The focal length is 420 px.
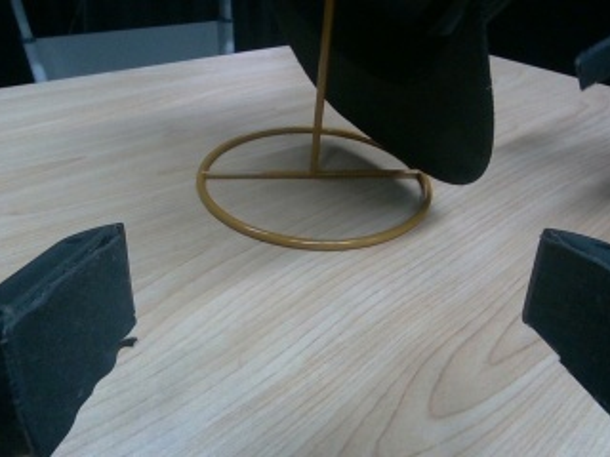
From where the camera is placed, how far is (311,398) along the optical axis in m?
0.16

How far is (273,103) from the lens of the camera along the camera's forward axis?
1.334ft

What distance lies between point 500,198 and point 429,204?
52 millimetres

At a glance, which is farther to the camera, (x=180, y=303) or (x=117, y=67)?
(x=117, y=67)

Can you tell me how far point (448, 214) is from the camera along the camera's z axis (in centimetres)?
26.6

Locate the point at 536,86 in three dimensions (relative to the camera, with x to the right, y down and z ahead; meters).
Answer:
(0.275, -0.169, 0.499)

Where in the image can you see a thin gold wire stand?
[315,187]

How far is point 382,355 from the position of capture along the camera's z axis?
17.5 centimetres

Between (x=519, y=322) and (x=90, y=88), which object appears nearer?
(x=519, y=322)

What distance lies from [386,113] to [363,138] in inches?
3.72

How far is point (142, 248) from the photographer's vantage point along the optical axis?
0.22 meters

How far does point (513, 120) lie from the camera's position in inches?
15.91

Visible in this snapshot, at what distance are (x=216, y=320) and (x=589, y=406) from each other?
15.4cm

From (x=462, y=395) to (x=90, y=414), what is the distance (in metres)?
0.14

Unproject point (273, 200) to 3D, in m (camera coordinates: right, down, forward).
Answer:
(-0.020, -0.018, 0.265)

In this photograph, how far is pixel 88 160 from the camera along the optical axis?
0.30 m

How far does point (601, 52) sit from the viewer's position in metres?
0.29

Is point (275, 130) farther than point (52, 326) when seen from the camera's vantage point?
Yes
